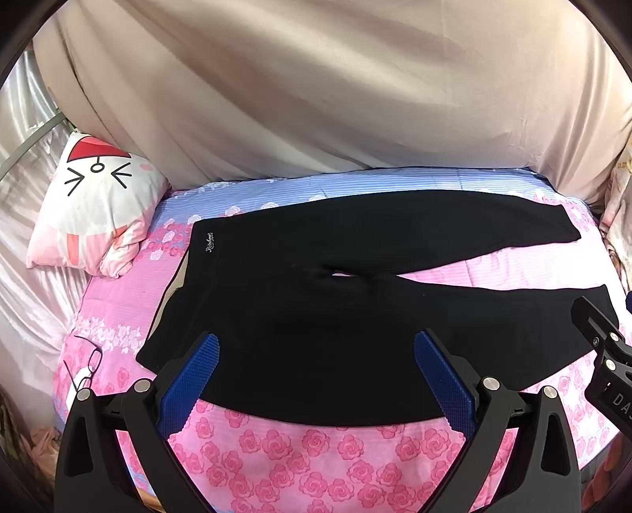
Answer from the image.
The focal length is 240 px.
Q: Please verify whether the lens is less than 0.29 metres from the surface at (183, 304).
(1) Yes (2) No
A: (2)
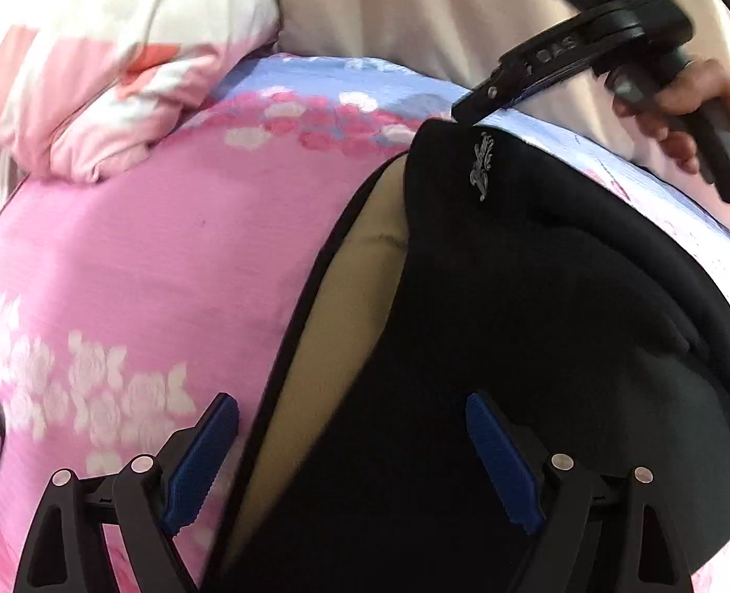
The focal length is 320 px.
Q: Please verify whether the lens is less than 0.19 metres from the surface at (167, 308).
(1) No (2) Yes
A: (2)
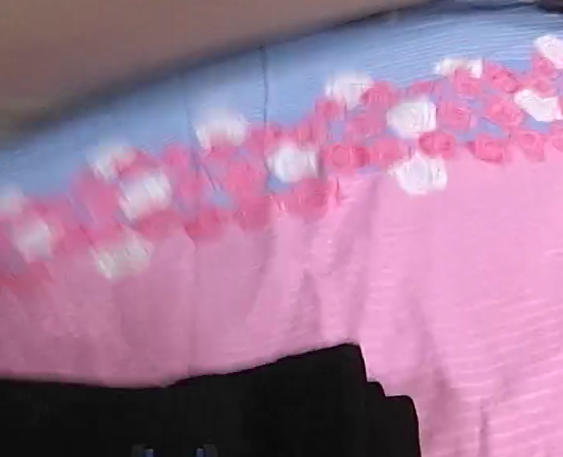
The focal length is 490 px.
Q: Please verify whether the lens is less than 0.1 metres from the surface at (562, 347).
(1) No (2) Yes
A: (1)
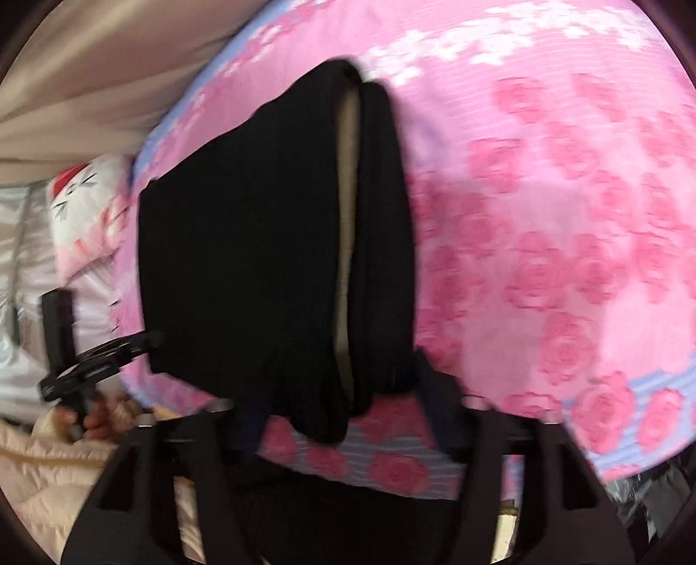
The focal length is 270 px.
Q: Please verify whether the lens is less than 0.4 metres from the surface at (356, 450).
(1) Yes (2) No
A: (1)
